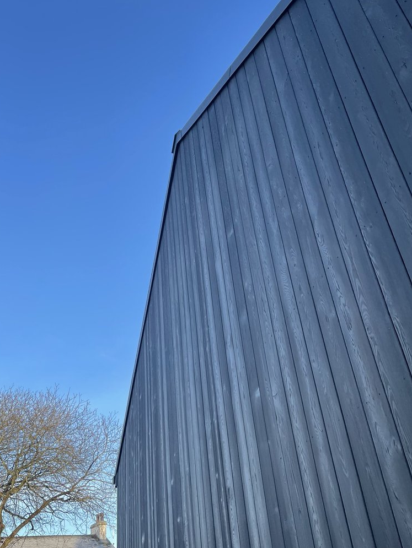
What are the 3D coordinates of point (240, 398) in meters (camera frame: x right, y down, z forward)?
(0.21, 0.74, 2.73)

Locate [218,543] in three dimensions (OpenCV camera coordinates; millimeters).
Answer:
(77, 1665, 2865)

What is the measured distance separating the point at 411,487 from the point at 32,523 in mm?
14238

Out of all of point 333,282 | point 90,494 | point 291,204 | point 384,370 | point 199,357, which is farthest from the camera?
point 90,494

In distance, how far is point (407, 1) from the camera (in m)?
1.90

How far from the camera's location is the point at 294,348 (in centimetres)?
222

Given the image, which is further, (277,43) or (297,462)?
(277,43)

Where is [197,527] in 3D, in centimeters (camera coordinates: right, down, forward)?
(-6, 179, 326)

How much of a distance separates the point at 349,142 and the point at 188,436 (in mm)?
2561

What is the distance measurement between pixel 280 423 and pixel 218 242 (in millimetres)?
1457

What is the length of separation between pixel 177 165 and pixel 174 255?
92 centimetres

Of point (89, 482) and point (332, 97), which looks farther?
point (89, 482)

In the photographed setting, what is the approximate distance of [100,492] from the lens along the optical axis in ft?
45.1

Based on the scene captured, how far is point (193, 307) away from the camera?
149 inches

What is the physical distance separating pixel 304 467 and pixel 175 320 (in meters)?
2.43

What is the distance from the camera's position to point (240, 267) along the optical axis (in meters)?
2.90

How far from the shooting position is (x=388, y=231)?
1.77m

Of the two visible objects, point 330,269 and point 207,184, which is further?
point 207,184

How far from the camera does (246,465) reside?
8.41ft

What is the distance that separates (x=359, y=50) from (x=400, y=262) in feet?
3.65

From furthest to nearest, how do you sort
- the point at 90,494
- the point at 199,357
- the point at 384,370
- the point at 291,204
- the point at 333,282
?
1. the point at 90,494
2. the point at 199,357
3. the point at 291,204
4. the point at 333,282
5. the point at 384,370

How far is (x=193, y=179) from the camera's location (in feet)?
13.1

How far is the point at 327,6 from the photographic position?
7.81 feet
